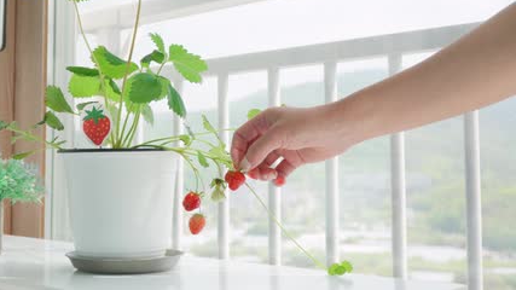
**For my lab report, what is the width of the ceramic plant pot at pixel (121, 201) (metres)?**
roughly 0.15 metres

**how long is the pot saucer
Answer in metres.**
roughly 0.13 metres

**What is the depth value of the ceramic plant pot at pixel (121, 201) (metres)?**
roughly 1.45 metres

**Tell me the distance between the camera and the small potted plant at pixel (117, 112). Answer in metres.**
roughly 1.52 metres

